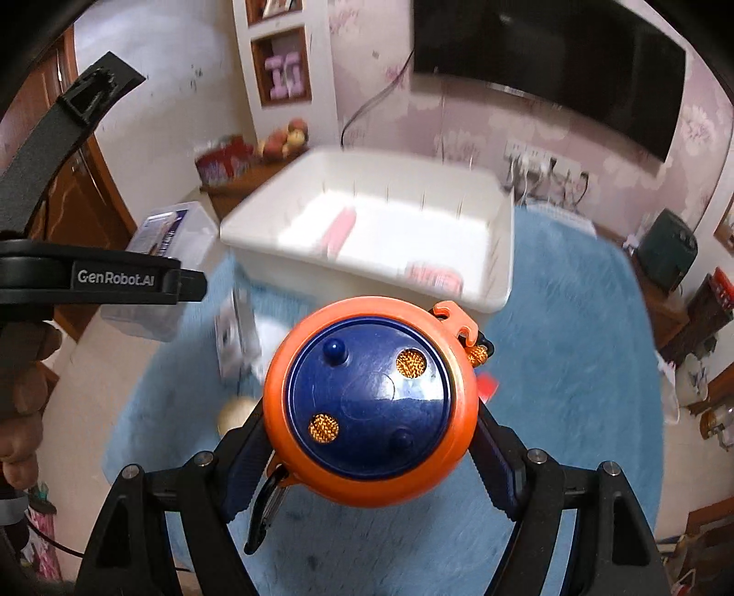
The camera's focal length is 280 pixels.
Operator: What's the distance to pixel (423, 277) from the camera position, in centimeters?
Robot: 34.5 cm.
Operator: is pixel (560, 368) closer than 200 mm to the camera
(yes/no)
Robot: No.
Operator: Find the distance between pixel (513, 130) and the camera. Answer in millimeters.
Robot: 819 mm.
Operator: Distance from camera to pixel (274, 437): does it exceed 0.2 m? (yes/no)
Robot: No.
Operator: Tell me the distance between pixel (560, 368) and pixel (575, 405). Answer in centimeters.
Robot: 4.8 cm.
